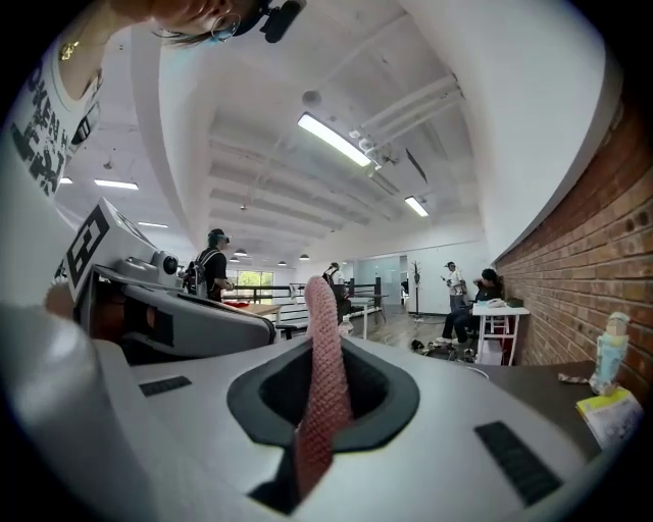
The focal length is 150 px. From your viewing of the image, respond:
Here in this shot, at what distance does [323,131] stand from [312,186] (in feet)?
7.315

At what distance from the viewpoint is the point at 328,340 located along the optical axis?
0.273 ft

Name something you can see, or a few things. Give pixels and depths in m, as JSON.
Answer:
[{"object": "pink cloth", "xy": [324, 347], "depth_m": 0.080}]

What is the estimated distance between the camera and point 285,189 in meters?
3.752

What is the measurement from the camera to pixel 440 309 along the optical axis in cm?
400.6

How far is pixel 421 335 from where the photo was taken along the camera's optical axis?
9.284ft

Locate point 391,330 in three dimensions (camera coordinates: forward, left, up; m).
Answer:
(3.364, -1.508, -1.738)

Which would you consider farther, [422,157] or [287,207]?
[287,207]

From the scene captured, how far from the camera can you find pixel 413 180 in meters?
2.436

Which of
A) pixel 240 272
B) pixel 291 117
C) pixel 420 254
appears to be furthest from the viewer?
pixel 240 272

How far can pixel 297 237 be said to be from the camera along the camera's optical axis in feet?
19.757

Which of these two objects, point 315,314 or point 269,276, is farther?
point 269,276

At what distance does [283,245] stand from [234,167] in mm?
3468

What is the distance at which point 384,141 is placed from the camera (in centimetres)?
158.9

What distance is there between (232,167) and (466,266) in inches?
256.20

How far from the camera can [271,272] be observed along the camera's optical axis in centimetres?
550.0

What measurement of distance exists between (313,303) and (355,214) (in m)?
5.630

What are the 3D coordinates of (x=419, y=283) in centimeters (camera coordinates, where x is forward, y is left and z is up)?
(462.8, -301.7, -82.8)
